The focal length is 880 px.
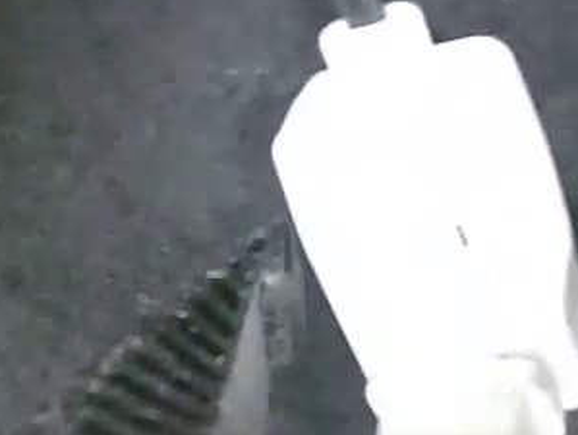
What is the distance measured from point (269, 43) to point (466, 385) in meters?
0.052

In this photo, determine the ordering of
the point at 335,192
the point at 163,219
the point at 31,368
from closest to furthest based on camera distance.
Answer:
1. the point at 335,192
2. the point at 163,219
3. the point at 31,368

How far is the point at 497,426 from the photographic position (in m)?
0.110

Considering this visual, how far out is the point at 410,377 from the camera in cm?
11.7

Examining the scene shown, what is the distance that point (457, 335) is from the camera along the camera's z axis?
0.385 ft

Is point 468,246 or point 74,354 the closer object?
point 468,246

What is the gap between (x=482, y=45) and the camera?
0.365 feet

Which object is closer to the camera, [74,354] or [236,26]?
[236,26]

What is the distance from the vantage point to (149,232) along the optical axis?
0.446ft

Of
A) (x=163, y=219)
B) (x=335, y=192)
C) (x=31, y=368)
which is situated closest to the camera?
(x=335, y=192)

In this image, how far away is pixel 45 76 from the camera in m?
0.124

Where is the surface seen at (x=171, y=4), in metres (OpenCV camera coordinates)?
(-0.015, -0.028, 0.115)

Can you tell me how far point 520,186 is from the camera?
0.371 feet

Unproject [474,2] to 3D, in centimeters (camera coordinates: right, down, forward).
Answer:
(2.4, -2.8, 11.0)

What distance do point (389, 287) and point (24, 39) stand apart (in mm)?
59

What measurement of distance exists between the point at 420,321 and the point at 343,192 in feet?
0.068

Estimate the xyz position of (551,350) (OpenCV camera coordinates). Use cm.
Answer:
(3.5, 1.8, 11.7)

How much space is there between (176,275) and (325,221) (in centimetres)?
3.6

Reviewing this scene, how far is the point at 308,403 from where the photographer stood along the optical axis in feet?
0.498

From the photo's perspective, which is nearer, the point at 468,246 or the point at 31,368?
the point at 468,246

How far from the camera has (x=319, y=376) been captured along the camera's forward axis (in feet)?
0.486

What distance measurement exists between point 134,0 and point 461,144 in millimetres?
47

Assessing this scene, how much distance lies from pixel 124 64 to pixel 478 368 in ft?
0.205
